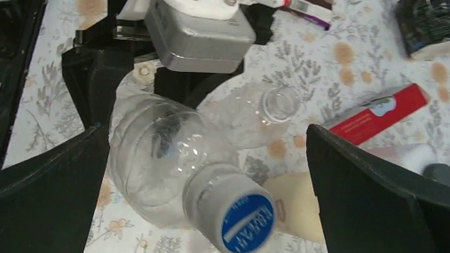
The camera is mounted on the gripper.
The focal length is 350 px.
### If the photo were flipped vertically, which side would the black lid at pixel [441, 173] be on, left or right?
right

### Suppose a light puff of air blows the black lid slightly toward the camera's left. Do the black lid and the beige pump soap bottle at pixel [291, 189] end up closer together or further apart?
closer together

